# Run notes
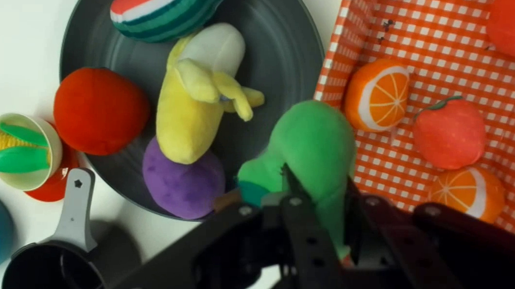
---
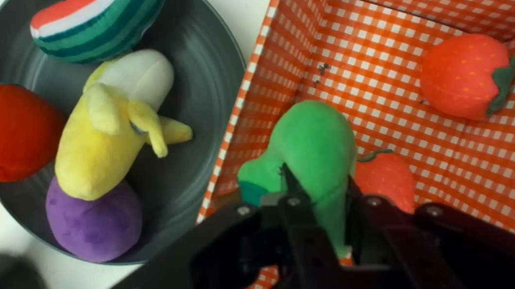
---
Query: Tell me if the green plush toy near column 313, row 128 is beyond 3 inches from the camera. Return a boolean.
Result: true
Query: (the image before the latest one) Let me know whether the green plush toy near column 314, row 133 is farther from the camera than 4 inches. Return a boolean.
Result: true
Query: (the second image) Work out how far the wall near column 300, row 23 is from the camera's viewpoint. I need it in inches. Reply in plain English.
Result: The camera's distance to the wall near column 300, row 23 comes out to 9.2 inches.
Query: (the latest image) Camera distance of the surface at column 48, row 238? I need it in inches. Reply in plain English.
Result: The estimated depth of the surface at column 48, row 238 from the camera is 12.2 inches.
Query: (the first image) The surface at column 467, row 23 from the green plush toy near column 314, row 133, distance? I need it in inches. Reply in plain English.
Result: The vector from the surface at column 467, row 23 to the green plush toy near column 314, row 133 has a length of 8.6 inches.
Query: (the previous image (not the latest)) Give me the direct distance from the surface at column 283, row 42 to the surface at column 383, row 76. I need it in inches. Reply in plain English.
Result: The surface at column 283, row 42 and the surface at column 383, row 76 sit about 3.7 inches from each other.
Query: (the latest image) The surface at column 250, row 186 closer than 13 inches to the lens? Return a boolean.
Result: true
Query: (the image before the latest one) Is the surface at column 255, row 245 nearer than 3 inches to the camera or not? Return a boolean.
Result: false
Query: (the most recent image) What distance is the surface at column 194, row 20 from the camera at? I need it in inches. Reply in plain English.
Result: Relative to the camera, the surface at column 194, row 20 sits at a depth of 11.4 inches.
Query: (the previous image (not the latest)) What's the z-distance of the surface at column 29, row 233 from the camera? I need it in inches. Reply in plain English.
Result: The distance from the camera to the surface at column 29, row 233 is 17.1 inches.
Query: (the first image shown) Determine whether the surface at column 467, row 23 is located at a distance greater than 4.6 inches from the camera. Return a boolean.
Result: true
